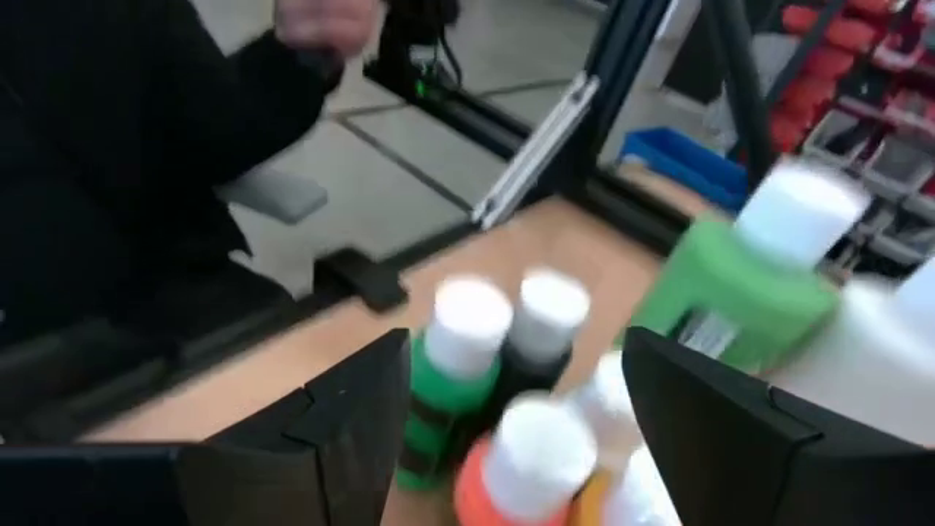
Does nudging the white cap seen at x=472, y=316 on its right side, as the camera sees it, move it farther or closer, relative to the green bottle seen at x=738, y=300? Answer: Farther
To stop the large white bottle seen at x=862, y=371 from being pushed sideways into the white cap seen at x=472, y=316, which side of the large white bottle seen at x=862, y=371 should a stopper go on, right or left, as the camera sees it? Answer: Left
